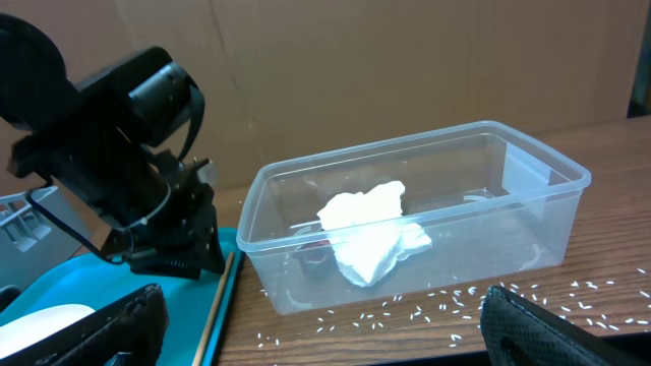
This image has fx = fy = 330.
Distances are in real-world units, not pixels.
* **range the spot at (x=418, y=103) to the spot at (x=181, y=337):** 498 mm.
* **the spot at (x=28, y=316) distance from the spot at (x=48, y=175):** 248 mm.
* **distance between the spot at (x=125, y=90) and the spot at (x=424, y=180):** 364 mm.
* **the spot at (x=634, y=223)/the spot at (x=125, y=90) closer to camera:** The spot at (x=125, y=90).
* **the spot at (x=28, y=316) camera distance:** 377 mm.
